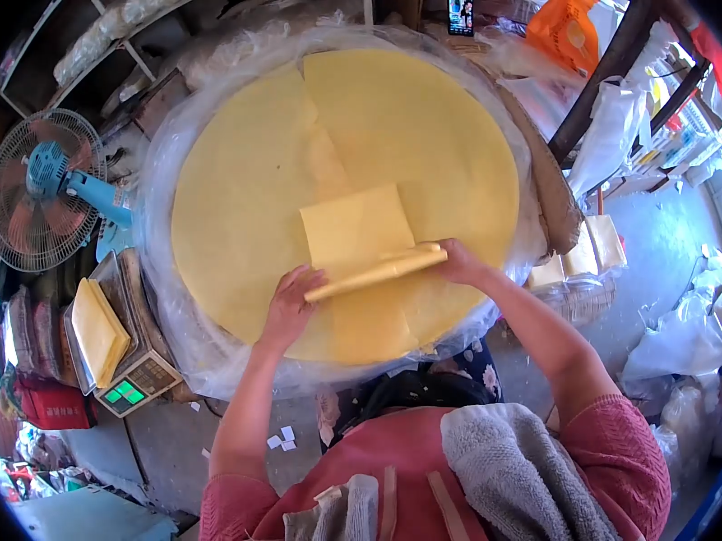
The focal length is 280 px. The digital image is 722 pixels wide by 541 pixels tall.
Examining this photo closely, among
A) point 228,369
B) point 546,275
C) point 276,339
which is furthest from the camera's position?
point 546,275

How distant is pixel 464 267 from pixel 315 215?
29.6cm

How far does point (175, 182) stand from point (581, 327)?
4.775ft

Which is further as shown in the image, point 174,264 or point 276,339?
point 174,264

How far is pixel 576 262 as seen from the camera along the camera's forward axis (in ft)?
2.446

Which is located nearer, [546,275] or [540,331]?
[540,331]

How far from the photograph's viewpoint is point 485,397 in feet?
1.311

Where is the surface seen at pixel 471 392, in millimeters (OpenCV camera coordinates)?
(184, 203, 405)

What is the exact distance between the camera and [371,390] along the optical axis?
496mm

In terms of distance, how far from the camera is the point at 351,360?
45.9cm

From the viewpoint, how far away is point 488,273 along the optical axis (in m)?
0.381

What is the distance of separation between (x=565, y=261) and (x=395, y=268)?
0.764 metres

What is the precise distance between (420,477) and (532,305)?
0.874ft

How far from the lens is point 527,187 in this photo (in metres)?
0.480

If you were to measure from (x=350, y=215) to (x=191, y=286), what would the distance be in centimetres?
36.6

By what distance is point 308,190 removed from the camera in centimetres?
55.2

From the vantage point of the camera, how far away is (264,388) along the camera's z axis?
0.368 m

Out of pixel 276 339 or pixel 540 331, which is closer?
pixel 540 331

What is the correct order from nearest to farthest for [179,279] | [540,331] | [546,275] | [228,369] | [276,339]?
[540,331], [276,339], [228,369], [179,279], [546,275]

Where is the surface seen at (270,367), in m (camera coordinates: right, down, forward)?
(-0.136, 0.144, 0.384)

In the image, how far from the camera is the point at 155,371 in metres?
0.438

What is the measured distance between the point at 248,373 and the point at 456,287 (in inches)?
14.96

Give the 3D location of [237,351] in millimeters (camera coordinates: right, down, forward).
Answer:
(-228, 149, 462)
